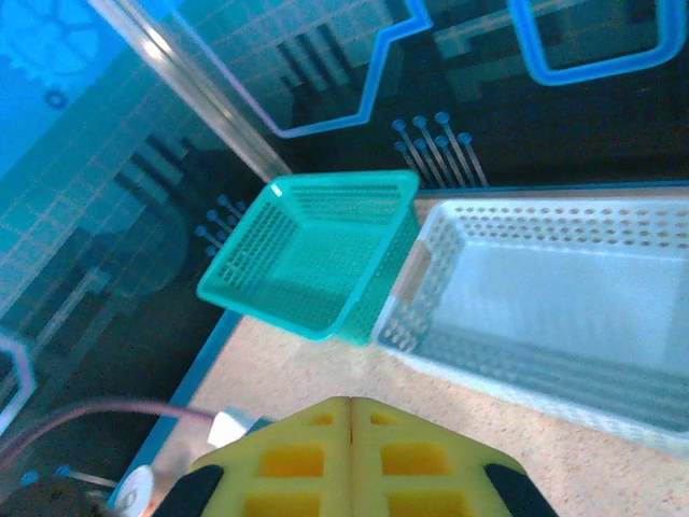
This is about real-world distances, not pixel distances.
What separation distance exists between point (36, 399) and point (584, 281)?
0.765 m

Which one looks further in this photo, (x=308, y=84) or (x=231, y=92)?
(x=231, y=92)

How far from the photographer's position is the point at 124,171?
68.6cm

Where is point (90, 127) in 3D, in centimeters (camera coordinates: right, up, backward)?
(-39.5, 20.9, -64.6)

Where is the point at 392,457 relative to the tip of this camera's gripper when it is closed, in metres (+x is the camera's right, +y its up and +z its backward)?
(0.007, 0.001, 0.021)

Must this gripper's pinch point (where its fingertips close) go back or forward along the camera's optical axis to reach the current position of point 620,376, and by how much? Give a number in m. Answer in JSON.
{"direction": "forward", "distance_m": 0.293}

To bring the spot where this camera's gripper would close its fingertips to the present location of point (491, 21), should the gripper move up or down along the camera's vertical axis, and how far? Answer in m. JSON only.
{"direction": "up", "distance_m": 0.283}

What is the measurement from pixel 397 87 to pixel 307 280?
13.26 inches

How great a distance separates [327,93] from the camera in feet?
2.072

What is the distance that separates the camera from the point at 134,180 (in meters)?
0.698

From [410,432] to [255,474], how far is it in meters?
0.027

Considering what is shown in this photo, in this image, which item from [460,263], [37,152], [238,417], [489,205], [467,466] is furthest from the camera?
[37,152]

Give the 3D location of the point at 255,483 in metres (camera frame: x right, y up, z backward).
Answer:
(-0.013, -0.032, -0.060)

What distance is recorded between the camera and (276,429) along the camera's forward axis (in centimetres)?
7.6

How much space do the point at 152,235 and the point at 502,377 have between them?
0.599m

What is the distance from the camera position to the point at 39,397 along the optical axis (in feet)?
2.059

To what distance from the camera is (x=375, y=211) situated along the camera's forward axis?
26.56 inches

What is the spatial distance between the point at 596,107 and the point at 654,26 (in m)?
0.093

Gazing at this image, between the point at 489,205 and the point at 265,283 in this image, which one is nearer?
the point at 489,205

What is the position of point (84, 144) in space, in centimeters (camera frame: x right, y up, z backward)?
(-40.2, 18.1, -64.2)

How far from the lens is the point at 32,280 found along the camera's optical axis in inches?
24.04

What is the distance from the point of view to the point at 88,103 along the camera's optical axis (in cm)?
64.1

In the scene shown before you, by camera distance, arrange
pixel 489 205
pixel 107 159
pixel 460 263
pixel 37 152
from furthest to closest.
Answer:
pixel 107 159 > pixel 37 152 > pixel 460 263 > pixel 489 205

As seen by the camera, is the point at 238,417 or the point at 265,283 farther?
the point at 265,283

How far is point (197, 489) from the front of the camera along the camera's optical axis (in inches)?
2.30

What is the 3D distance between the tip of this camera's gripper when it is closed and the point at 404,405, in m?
0.428

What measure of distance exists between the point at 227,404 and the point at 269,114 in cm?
49.8
